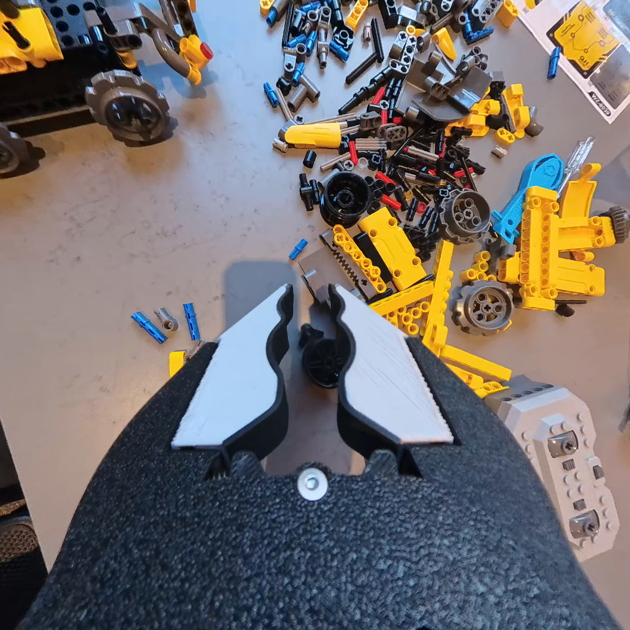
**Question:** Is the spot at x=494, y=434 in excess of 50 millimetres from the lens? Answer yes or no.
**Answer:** yes

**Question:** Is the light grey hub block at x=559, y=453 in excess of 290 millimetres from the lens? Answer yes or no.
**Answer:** no

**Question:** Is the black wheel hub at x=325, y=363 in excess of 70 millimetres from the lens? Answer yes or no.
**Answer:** yes

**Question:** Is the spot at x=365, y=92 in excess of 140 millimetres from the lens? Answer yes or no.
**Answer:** yes

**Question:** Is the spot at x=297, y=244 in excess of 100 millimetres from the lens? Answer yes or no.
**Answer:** yes

